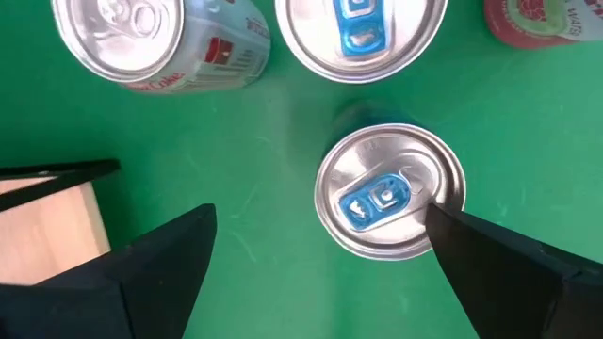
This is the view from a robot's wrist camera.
From the camera's own point of view, is the red can at (x=532, y=24) toward its left or right?
Right

Would the red can at (x=532, y=24) have to move leftward in the picture to reach its centre?
Yes

